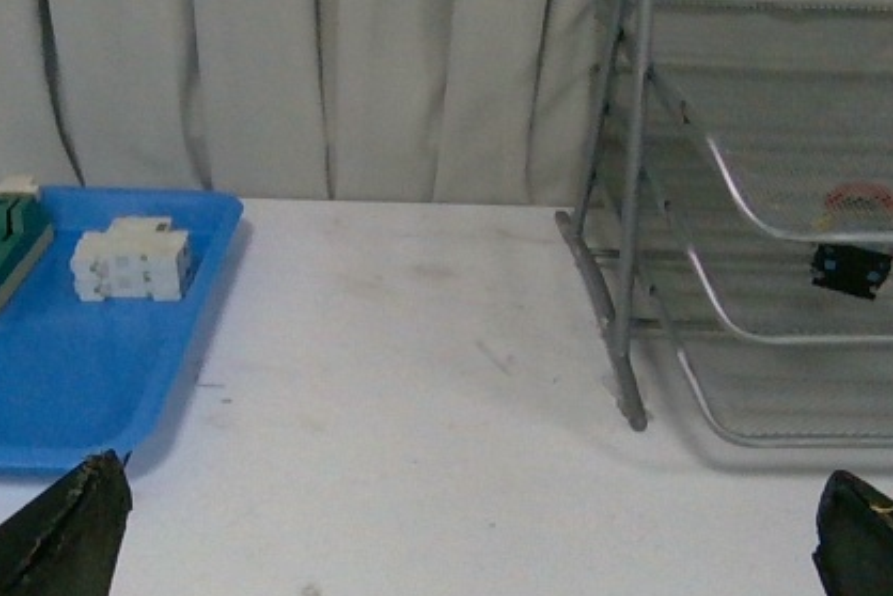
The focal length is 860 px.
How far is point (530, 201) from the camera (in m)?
0.749
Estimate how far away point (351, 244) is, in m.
0.689
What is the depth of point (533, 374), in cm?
54.5
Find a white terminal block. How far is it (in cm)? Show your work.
Location: (137, 259)
Edges: (71, 258), (189, 258)
Size in the image = 189 − 71 = 118 px
Physical size ≈ 8.4 cm
Depth = focal length × physical size / size in the image = 860 × 8.4 / 118 = 61.2 cm
